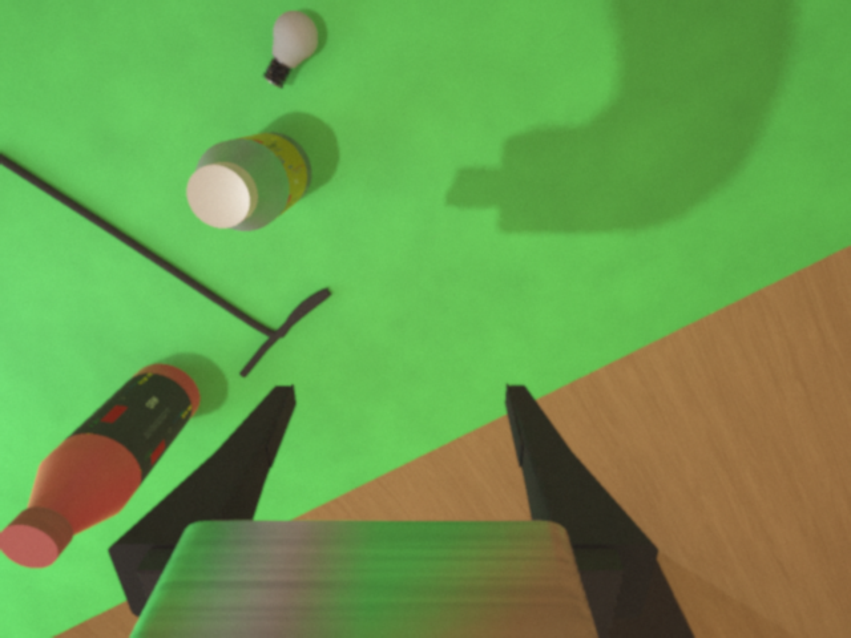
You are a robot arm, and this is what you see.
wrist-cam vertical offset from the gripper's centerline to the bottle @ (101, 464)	11 centimeters down.
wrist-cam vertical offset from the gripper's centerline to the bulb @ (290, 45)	11 centimeters up.
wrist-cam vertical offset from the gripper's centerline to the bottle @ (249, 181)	5 centimeters up.
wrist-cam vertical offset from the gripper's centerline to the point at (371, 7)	13 centimeters up.
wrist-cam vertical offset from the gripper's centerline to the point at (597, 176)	3 centimeters up.
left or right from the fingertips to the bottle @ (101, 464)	Left.
